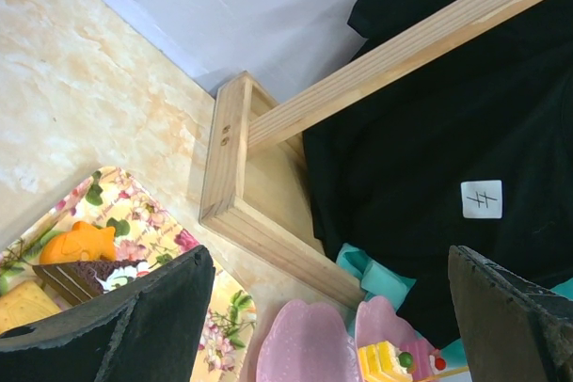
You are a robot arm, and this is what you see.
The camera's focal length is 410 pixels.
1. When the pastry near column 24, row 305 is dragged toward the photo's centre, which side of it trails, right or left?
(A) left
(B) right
A
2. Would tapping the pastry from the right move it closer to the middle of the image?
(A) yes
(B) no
B
